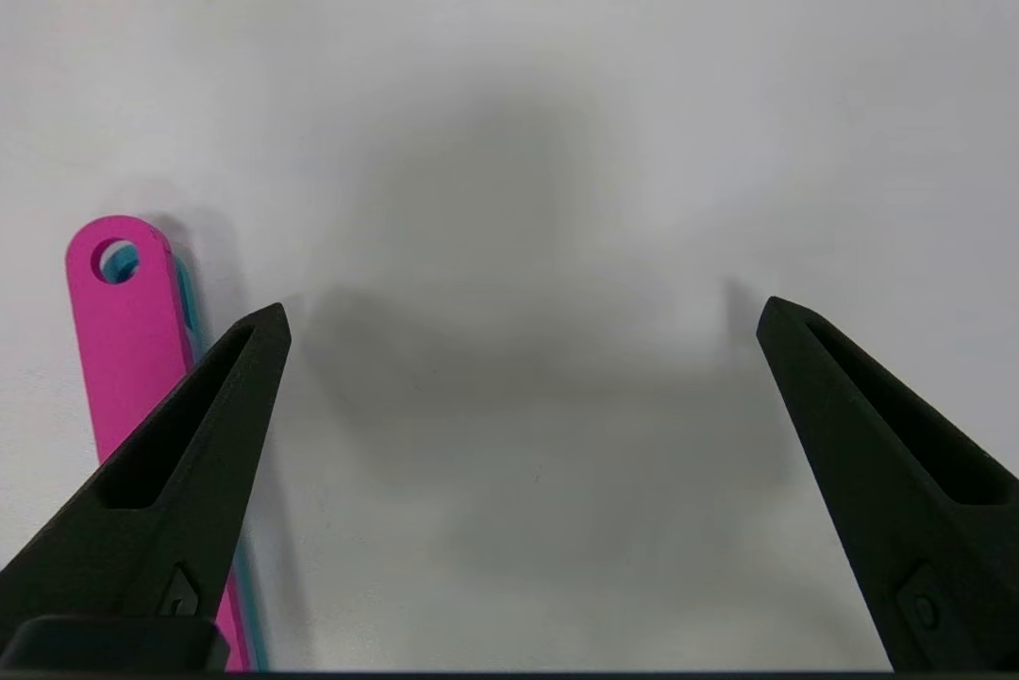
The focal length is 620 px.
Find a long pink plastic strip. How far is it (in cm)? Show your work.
Location: (135, 348)
Endpoints: (79, 344), (184, 325)
Apparent span = sqrt((184 - 79)**2 + (344 - 325)**2) = 107 px
Physical span ~ 2.1 cm
Depth = focal length * physical span / apparent span = 620 * 2.1 / 107 = 12.2 cm
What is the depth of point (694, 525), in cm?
13.9
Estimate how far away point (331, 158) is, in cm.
14.2
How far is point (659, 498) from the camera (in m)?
0.140
